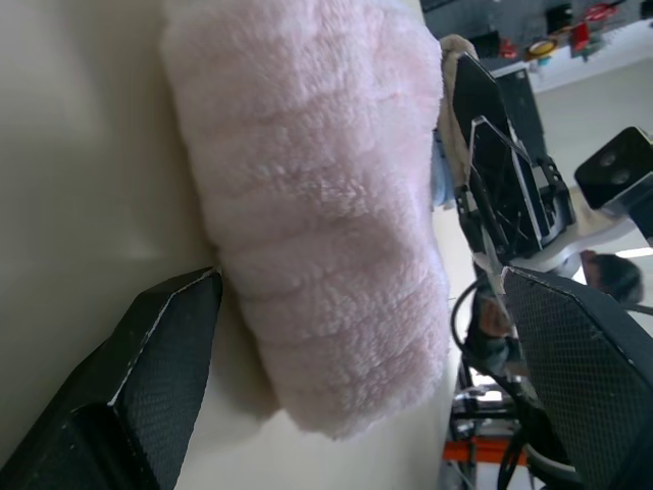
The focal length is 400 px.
- I'd like the distance from the camera to the point at (x=537, y=202).
- about 21.9 centimeters
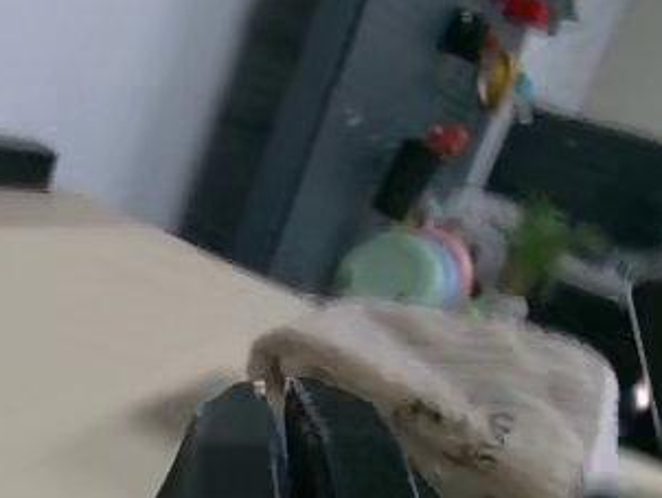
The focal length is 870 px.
- I'd like the distance from the camera to the point at (x=500, y=433).
- about 36.4 centimeters
